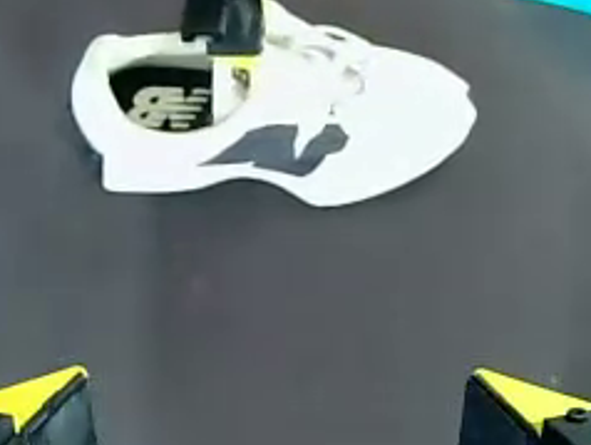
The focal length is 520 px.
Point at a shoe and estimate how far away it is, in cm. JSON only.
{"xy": [309, 113], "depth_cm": 32.2}
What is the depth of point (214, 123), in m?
0.31
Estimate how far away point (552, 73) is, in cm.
46.2
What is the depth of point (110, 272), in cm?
35.9
